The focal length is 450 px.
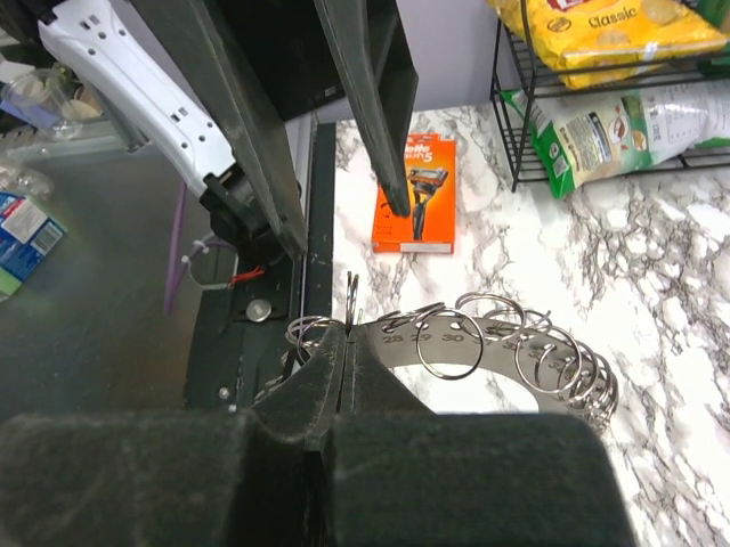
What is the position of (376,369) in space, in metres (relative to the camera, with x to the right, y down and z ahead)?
(0.002, 0.021, 0.101)

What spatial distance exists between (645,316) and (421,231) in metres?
0.26

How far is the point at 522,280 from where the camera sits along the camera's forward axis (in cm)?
51.2

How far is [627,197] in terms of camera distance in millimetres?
558

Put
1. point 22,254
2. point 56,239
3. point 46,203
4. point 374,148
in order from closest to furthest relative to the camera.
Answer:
point 374,148 → point 22,254 → point 56,239 → point 46,203

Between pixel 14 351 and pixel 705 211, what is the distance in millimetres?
859

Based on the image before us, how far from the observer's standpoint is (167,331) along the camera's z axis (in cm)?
53.3

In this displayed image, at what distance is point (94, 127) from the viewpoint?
78.9 cm

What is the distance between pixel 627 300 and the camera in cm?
48.2

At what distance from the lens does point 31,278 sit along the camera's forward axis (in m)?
0.61

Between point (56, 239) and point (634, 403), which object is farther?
point (56, 239)

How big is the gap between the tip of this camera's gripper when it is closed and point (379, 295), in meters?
0.38

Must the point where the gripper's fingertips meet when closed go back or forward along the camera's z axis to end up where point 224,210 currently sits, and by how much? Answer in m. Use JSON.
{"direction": "forward", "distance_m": 0.313}

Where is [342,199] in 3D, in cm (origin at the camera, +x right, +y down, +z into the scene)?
(-3.5, -10.4, 61.7)

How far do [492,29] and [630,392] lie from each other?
502 mm

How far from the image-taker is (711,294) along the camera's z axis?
1.552 ft

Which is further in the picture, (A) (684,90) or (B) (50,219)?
(B) (50,219)

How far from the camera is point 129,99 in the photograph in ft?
1.37

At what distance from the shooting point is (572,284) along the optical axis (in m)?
0.50

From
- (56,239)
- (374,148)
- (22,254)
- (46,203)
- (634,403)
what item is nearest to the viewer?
(374,148)

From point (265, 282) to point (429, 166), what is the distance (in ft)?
0.86

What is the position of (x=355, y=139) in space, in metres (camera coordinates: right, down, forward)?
(-0.019, -0.209, 0.685)

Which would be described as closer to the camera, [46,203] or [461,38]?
[461,38]

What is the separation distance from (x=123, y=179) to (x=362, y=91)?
705 mm

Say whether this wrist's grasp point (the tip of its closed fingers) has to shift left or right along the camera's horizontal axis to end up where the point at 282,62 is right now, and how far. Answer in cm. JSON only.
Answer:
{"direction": "left", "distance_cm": 2.6}

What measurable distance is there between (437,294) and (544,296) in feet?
0.39

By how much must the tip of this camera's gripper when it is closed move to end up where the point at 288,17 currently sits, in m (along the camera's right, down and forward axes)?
(-0.022, -0.109, 0.005)
